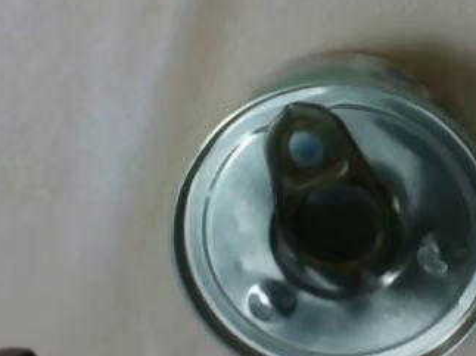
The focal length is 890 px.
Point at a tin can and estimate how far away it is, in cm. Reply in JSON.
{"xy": [338, 228], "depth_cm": 16.9}
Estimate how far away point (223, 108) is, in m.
0.186
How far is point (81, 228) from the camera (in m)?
0.193
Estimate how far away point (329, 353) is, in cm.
18.0
